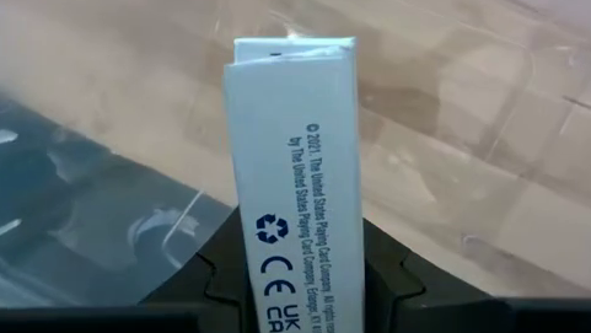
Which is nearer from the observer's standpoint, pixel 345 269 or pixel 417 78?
pixel 345 269

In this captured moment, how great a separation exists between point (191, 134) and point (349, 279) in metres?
0.207

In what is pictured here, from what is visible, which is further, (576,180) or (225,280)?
(576,180)

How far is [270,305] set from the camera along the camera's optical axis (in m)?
0.071

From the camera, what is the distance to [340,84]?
62mm

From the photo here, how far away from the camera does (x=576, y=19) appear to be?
8.42 inches

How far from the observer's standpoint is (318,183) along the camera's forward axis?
6.5 centimetres

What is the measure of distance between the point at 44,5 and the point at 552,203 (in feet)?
1.109

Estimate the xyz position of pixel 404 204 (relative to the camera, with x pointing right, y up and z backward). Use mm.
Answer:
(67, -23, -254)

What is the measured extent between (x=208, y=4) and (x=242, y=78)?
0.199m

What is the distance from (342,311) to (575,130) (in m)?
0.219

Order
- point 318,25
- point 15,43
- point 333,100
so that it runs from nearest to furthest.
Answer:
point 333,100 → point 318,25 → point 15,43

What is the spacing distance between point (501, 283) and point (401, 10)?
17.7 cm

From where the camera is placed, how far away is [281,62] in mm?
60

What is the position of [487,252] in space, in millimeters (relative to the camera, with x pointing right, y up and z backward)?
(117, -53, -256)

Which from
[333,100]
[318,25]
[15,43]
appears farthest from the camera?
[15,43]

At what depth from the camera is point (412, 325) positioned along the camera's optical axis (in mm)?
60

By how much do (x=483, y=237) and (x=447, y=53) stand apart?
0.371ft

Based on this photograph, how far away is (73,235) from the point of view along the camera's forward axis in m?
0.291

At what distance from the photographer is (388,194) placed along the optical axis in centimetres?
25.4

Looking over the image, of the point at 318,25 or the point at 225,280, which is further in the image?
the point at 318,25

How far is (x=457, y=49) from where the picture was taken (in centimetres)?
22.6

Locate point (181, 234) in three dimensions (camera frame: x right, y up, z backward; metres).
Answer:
(-0.082, -0.048, -0.280)
